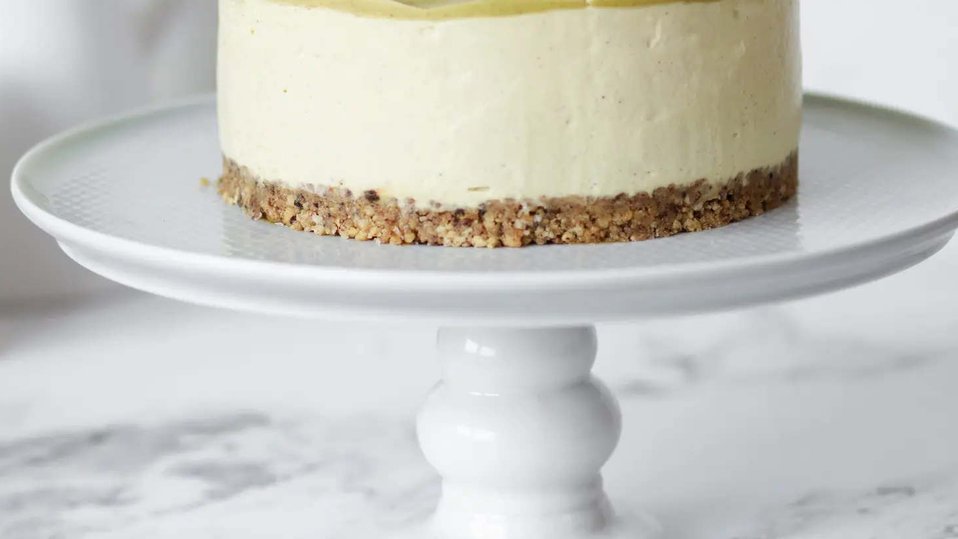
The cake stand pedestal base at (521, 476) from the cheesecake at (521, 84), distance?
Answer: 13.3 centimetres.
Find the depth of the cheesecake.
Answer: 85.2 centimetres.
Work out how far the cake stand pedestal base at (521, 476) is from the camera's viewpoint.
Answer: 91.2 centimetres.
